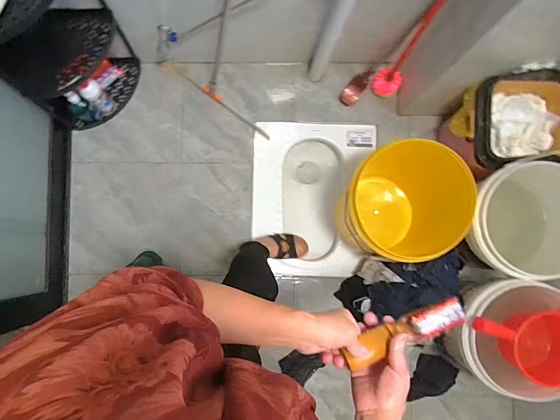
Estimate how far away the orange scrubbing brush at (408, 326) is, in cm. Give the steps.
Edge pixels: (344, 358), (462, 306)
Actual span parallel to the image plane ≈ 19.0 cm
Span in the image = √((462 - 344)² + (358 - 306)²) = 129 px
Focal length ≈ 360 px
Depth = focal length · actual span / span in the image = 360 · 19.0 / 129 = 53.0 cm
